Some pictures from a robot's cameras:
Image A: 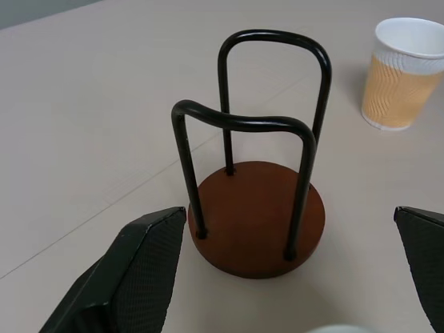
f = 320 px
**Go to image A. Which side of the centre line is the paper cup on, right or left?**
Right.

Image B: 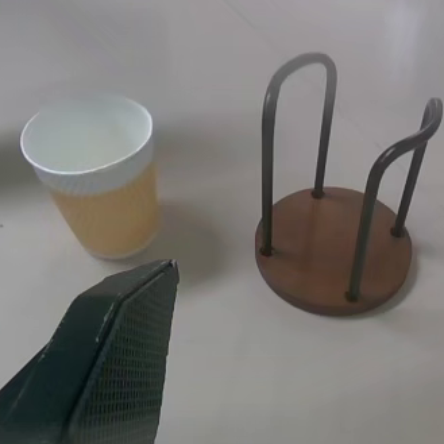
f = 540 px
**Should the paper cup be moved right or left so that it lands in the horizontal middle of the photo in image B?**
Right.

